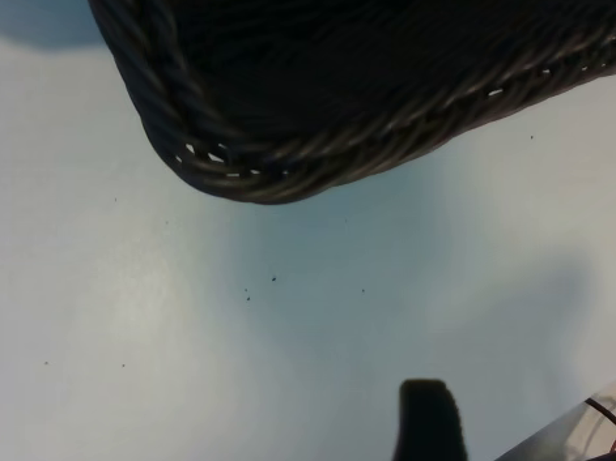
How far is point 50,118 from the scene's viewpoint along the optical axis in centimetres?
20.0

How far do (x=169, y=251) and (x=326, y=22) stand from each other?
0.295ft

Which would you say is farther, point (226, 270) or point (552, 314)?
point (552, 314)

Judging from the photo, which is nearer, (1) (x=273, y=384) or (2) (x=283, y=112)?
(2) (x=283, y=112)

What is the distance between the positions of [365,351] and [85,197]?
120 millimetres

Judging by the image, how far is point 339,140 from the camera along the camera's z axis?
0.158 meters

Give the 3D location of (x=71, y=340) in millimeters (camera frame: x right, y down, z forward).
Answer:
(-74, 34, 216)

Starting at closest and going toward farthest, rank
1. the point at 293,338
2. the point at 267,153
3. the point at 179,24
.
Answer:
the point at 267,153 < the point at 179,24 < the point at 293,338

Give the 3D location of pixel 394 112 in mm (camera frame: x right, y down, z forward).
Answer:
(21, -29, 164)

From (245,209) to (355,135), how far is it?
7.8 centimetres

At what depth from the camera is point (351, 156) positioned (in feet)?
0.524

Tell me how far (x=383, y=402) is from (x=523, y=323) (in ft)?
0.251

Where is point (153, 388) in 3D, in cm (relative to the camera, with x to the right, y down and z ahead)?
(-5.1, 5.2, 23.0)

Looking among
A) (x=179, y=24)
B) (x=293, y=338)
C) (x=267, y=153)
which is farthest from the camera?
(x=293, y=338)

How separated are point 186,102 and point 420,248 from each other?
14.5 cm

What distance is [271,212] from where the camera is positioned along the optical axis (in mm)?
232

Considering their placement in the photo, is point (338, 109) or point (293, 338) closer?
point (338, 109)

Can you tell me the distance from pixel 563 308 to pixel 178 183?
0.191 meters

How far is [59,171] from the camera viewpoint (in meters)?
0.204

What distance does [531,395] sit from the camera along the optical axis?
1.039 ft

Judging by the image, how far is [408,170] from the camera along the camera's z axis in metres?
0.254

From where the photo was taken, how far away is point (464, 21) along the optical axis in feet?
0.688

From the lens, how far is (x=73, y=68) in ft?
0.657
